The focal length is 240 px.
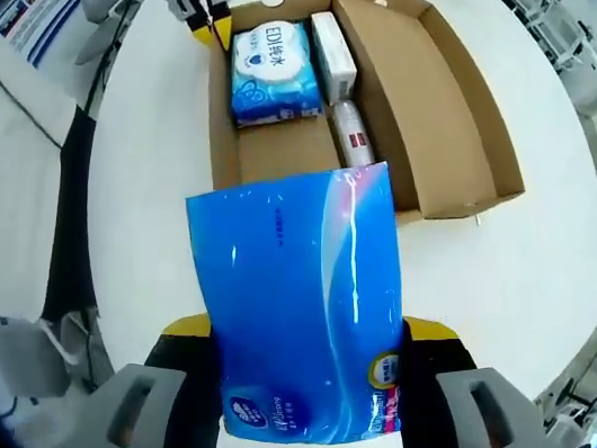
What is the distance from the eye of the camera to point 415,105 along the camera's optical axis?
182 millimetres

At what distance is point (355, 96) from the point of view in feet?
0.764

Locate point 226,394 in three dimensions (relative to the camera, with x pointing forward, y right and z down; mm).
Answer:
(79, -31, 73)

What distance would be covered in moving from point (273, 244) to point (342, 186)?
34 mm

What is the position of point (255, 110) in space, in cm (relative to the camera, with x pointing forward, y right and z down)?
(23.0, -4.7, -12.0)

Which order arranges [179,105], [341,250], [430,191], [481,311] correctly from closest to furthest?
[341,250]
[430,191]
[481,311]
[179,105]

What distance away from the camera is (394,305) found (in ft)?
0.273

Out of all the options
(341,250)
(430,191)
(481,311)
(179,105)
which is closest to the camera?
(341,250)

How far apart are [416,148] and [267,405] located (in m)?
0.200

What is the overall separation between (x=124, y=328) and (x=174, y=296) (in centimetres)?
12.2

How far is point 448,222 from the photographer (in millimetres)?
252

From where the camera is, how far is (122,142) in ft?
0.922

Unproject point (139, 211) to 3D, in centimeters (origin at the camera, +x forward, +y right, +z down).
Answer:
(27.0, -21.6, -1.5)

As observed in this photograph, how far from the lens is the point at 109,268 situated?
266 millimetres

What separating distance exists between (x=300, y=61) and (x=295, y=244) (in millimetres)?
218

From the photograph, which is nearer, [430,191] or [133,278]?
[430,191]

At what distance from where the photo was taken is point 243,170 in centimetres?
26.3

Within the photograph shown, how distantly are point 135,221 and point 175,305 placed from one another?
0.125m

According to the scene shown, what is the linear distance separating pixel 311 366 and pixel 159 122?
351 millimetres

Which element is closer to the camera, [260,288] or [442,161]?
[260,288]

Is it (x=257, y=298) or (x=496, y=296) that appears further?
(x=496, y=296)

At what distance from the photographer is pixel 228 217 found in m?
0.092

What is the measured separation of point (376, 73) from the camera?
6.90 inches
